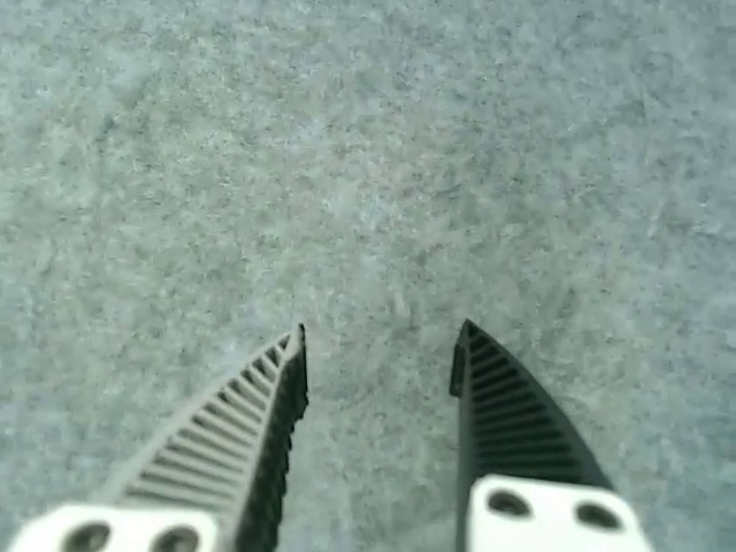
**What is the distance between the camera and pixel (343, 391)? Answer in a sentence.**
Measured from the camera, pixel (343, 391) is 17.8 centimeters away.

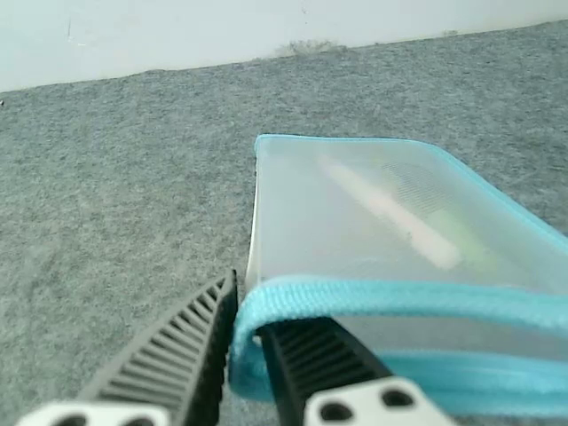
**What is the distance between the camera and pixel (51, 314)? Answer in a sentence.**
Measured from the camera, pixel (51, 314) is 21.8 centimeters away.

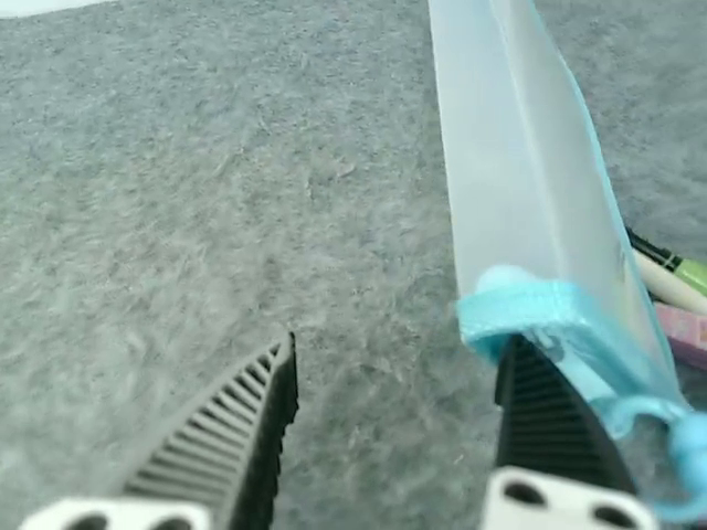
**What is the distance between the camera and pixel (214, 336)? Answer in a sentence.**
Measured from the camera, pixel (214, 336) is 20.8 centimeters away.

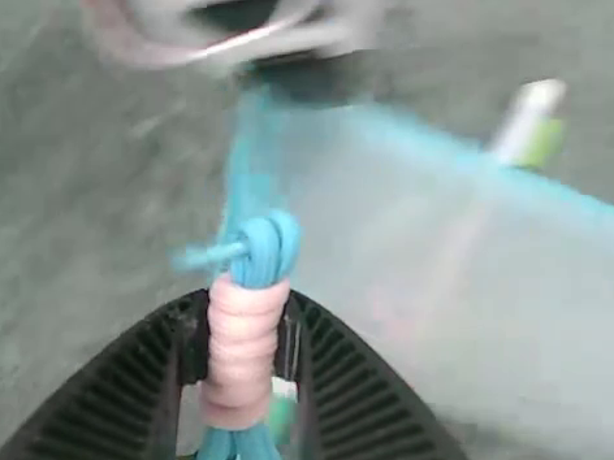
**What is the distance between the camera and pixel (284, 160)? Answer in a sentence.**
Measured from the camera, pixel (284, 160) is 24.4 centimeters away.

